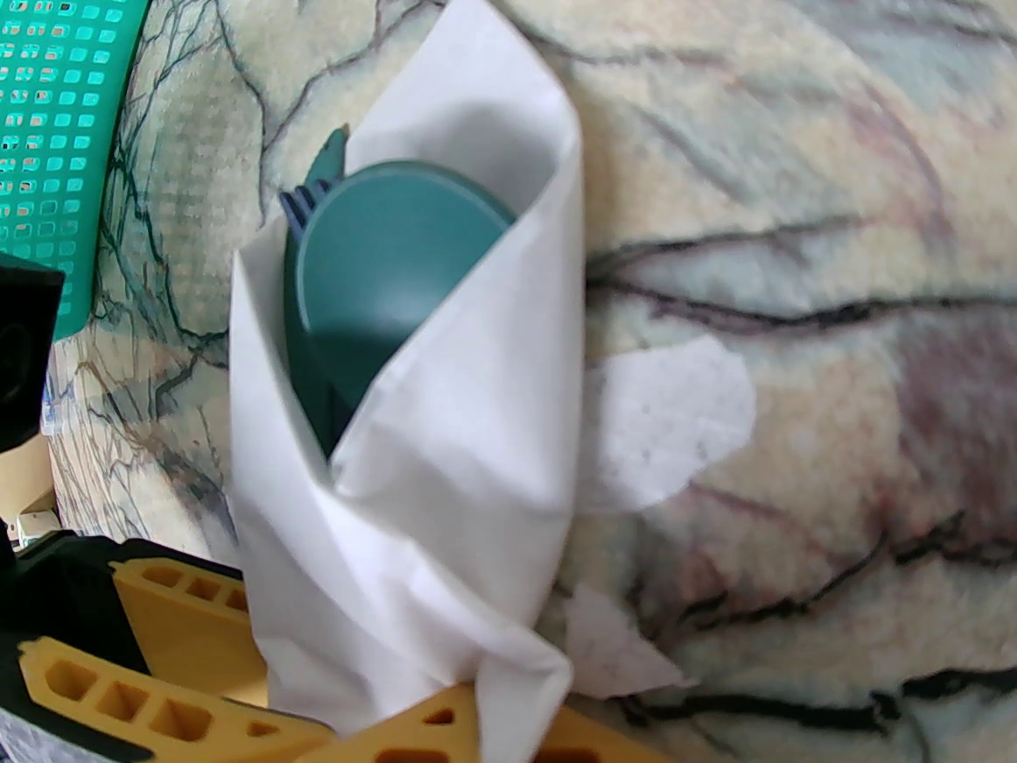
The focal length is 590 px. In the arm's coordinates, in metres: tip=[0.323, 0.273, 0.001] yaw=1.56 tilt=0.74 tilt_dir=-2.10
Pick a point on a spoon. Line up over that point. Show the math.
Spoon: at (389, 261)
Where the gripper would land: (511, 662)
Offset right in the picture ~ -0.011 m
Offset up in the picture ~ 0.066 m
Picture right, in the arm's axes = (cos(yaw), sin(yaw)) = (cos(1.56), sin(1.56)) = (0.011, 1.000)
Picture up, in the arm's axes = (-sin(yaw), cos(yaw)) = (-1.000, 0.011)
Move = offset right * picture right + offset up * picture up = -0.011 * (0.011, 1.000) + 0.066 * (-1.000, 0.011) = (-0.066, -0.010) m
Target = tip + move = (0.323, 0.273) + (-0.066, -0.010) = (0.257, 0.263) m
Length of the move = sqrt((-0.066)**2 + (-0.010)**2) = 0.067 m
Already lined up (within 0.02 m)? 0.067 >= 0.02, so no
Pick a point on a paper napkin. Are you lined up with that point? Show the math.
Paper napkin: at (441, 447)
Where the gripper would land: (511, 662)
Offset right in the picture ~ 0.000 m
Offset up in the picture ~ 0.042 m
Picture right, in the arm's axes = (cos(yaw), sin(yaw)) = (cos(1.56), sin(1.56)) = (0.011, 1.000)
Picture up, in the arm's axes = (-sin(yaw), cos(yaw)) = (-1.000, 0.011)
Move = offset right * picture right + offset up * picture up = 0.000 * (0.011, 1.000) + 0.042 * (-1.000, 0.011) = (-0.042, 0.000) m
Target = tip + move = (0.323, 0.273) + (-0.042, 0.000) = (0.281, 0.273) m
Length of the move = sqrt((-0.042)**2 + 0.000**2) = 0.042 m
Lined up (within 0.02 m)? 0.042 >= 0.02, so no
